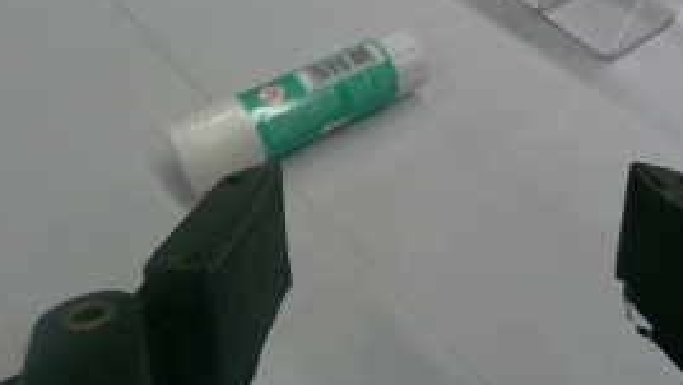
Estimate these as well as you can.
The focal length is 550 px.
Prompt: From where this photo was taken, how far away is the glue stick at (x=299, y=105) in meters?
Response: 0.191

Prompt: From where this photo was taken, how far away is the spot at pixel (x=633, y=44) in meters?
Response: 0.236

Prompt: From where this photo was taken, how far away is the spot at pixel (x=653, y=238) in meters?
Response: 0.088

Prompt: From where this photo was taken, how far away is the spot at pixel (x=3, y=202) in meters?
Response: 0.198

Prompt: From where this photo was taken, how far away is the spot at pixel (x=505, y=123) in meters?
Response: 0.213

Prompt: From where this photo was taken, how far away is the spot at pixel (x=592, y=345) in meters?
Response: 0.162

